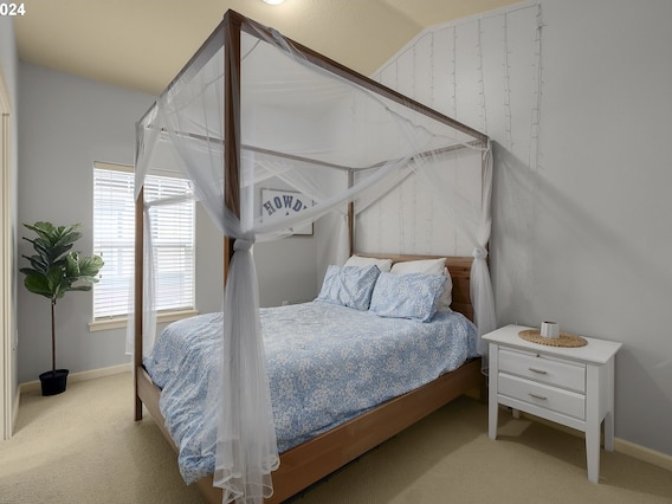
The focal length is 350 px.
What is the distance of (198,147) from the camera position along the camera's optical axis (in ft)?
5.37

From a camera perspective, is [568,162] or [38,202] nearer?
[568,162]

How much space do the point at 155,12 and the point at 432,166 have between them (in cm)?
226

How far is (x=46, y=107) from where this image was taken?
3171 millimetres

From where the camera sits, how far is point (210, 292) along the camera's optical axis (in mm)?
3963

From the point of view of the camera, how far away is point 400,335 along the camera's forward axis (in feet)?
7.55

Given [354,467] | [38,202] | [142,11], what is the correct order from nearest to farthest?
[354,467] → [142,11] → [38,202]

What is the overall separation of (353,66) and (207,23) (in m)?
1.39

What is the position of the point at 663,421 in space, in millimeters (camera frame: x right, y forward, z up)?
(1982, 2066, -1027)

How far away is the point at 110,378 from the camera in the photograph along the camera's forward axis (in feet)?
11.3

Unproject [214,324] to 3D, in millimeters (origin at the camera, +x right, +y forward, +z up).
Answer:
(-768, 2294, -463)

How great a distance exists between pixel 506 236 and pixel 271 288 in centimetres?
266

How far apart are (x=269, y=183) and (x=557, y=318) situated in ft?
10.2

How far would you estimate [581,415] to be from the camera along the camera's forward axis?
6.47 ft

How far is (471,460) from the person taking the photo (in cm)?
214

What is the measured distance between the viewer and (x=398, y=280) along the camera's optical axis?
2.93 m

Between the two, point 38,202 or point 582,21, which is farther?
point 38,202

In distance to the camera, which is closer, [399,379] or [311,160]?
[399,379]

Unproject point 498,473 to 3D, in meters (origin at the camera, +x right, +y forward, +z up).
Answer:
(0.94, 2.01, -1.28)

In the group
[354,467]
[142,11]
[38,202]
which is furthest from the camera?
[38,202]

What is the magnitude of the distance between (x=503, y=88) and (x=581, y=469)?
2688mm

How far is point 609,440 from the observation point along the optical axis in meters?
2.22

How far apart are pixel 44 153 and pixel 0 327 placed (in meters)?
1.65
